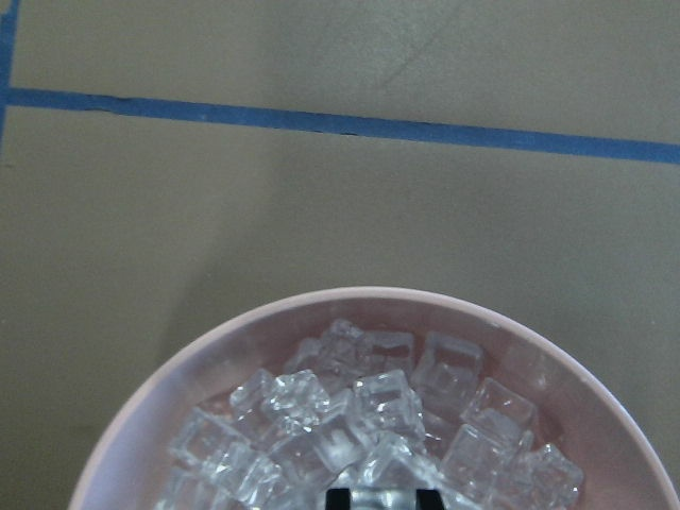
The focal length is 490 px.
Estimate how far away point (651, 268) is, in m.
0.250
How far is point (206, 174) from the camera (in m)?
0.261
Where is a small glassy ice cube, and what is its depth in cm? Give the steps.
Location: (388, 406)
Opposite edges: (360, 414), (420, 403)
Apparent span = √((420 − 360)² + (414 − 403)²) = 61 px
Actual span ≈ 2.5 cm
Depth = focal length × actual span / apparent span = 490 × 2.5 / 61 = 20.1 cm
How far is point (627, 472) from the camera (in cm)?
16.4
